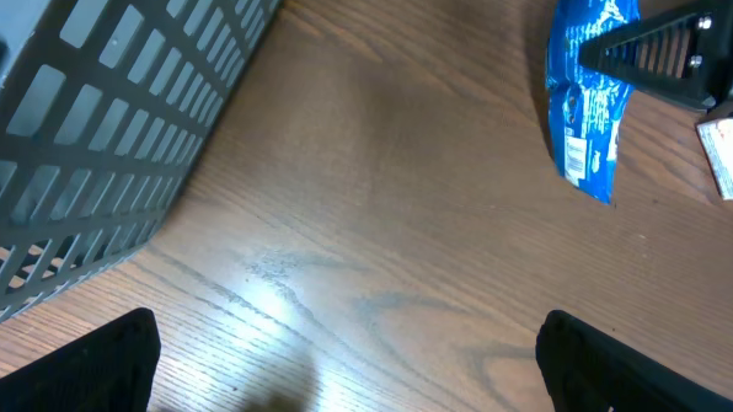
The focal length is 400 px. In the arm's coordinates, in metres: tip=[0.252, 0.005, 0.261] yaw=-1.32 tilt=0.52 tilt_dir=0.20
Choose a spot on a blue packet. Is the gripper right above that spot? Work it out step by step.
Blue packet: pixel (598, 4)
Going straight down, the gripper lands at: (334, 248)
Offset right in the image: about 0.183 m
Offset up in the image: about 0.179 m
Image right, in the arm's axes = (cos(yaw), sin(yaw)) = (cos(-1.32), sin(-1.32)) = (0.248, -0.969)
Image up, in the arm's axes = (-sin(yaw), cos(yaw)) = (0.969, 0.248)
Move = offset right * image right + offset up * image up = 0.183 * (0.248, -0.969) + 0.179 * (0.969, 0.248) = (0.219, -0.133) m
Target = tip + move = (0.252, 0.005) + (0.219, -0.133) = (0.471, -0.128) m
Length of the move = sqrt(0.219^2 + (-0.133)^2) = 0.256 m
Lined up (within 0.02 m)? 0.256 >= 0.02, so no
